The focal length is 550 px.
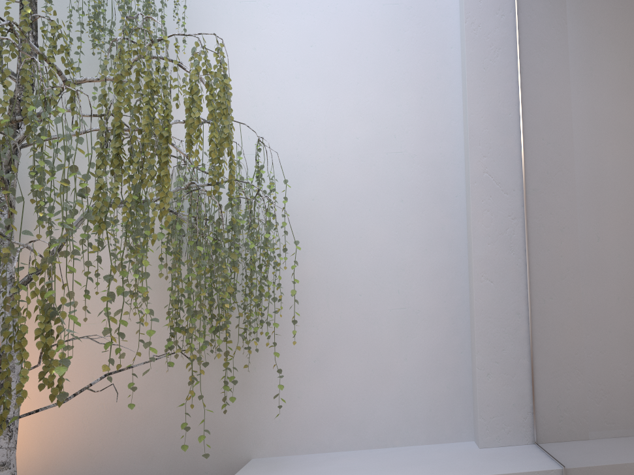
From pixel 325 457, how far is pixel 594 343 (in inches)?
62.6

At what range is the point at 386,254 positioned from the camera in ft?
9.95

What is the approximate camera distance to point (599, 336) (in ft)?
5.54

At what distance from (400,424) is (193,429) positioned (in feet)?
3.47

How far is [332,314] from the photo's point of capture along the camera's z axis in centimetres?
302

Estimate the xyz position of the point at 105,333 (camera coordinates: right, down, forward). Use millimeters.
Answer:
(-683, 331, 2087)

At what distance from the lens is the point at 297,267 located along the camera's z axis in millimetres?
3092

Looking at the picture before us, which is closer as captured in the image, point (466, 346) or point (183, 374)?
point (466, 346)

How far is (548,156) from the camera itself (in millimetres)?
2328

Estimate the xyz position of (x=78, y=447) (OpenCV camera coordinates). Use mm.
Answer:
(-1140, 1065, 3094)

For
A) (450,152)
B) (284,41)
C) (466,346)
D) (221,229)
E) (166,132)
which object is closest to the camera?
(166,132)

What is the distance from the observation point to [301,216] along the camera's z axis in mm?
3134

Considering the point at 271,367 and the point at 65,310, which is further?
the point at 65,310

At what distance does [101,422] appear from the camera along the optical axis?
122 inches

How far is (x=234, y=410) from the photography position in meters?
3.01

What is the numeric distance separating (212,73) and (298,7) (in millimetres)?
1467

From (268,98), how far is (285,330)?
1.29 meters

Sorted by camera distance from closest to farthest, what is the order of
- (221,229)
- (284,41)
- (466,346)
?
1. (221,229)
2. (466,346)
3. (284,41)

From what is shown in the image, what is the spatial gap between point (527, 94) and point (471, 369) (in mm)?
1489

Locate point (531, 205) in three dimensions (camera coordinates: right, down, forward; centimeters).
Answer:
(106, -17, 263)

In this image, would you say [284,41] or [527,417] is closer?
[527,417]

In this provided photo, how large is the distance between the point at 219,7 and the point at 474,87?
1496mm

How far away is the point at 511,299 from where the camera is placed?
8.90ft
